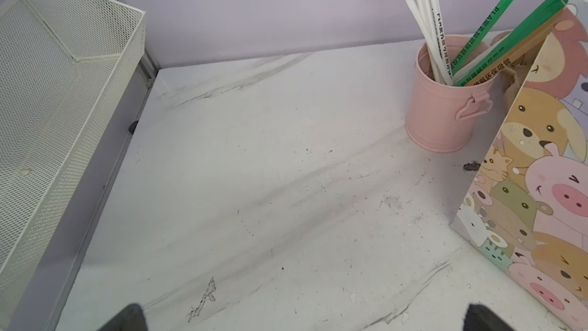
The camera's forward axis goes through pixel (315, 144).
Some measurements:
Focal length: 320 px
Input: what's the x/y/z offset of the pink mug from the fingertips in inches? camera axes: x right, y down, z forward
Output: (6.6, -3.6, 11.3)
